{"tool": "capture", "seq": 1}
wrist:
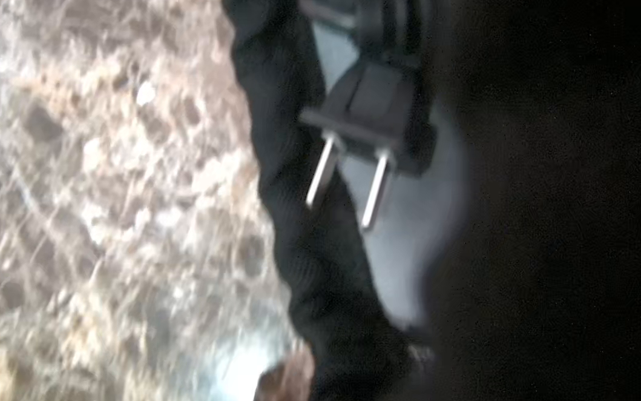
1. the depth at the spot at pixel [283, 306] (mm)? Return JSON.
{"answer_mm": 103}
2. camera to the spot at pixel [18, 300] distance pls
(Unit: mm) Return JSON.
{"answer_mm": 112}
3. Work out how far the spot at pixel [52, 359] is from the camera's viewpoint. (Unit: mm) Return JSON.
{"answer_mm": 110}
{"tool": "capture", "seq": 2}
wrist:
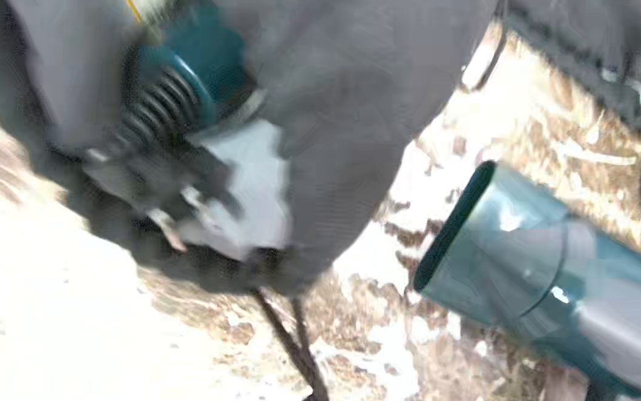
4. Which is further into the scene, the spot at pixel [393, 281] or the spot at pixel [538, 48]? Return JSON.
{"answer": "spot at pixel [538, 48]"}
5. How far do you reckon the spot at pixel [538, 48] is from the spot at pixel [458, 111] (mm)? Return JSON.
{"answer_mm": 72}
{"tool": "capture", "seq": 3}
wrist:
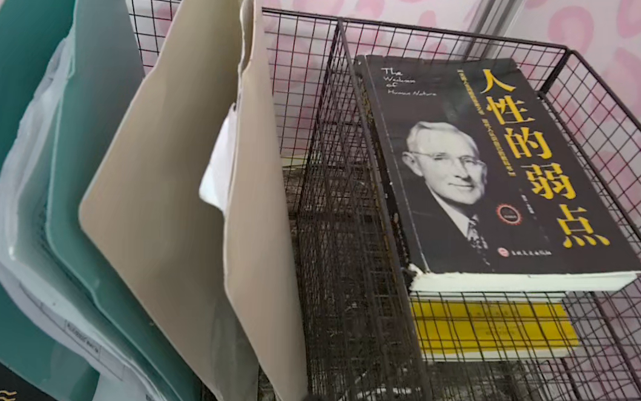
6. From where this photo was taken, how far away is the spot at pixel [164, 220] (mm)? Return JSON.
{"answer_mm": 173}
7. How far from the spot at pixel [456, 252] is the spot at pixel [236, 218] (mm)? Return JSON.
{"answer_mm": 150}
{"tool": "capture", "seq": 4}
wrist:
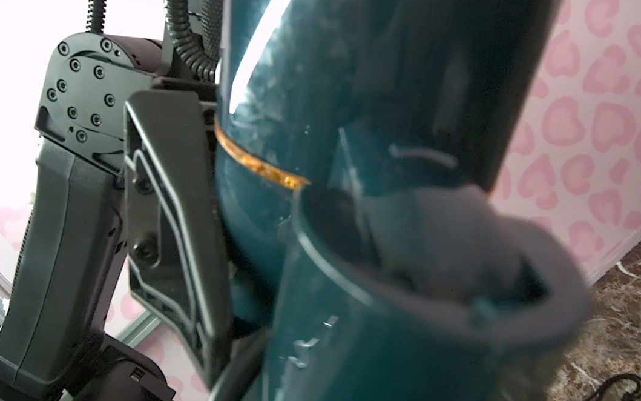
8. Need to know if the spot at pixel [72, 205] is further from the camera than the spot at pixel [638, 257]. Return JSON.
{"answer": false}
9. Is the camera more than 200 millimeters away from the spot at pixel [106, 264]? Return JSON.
{"answer": true}
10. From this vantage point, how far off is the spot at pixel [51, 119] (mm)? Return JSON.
{"answer_mm": 227}
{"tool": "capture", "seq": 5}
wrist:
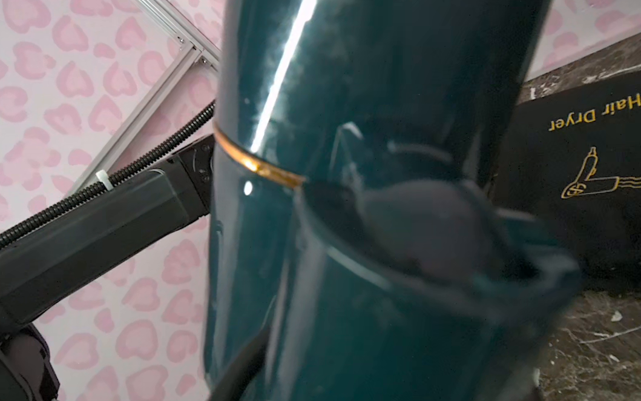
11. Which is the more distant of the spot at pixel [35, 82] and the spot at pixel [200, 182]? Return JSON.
{"answer": "spot at pixel [35, 82]"}
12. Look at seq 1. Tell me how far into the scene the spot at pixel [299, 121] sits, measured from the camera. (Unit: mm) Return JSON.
{"answer_mm": 105}
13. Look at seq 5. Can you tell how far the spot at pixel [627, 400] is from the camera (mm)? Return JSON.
{"answer_mm": 305}
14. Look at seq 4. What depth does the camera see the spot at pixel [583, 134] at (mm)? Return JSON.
{"answer_mm": 648}
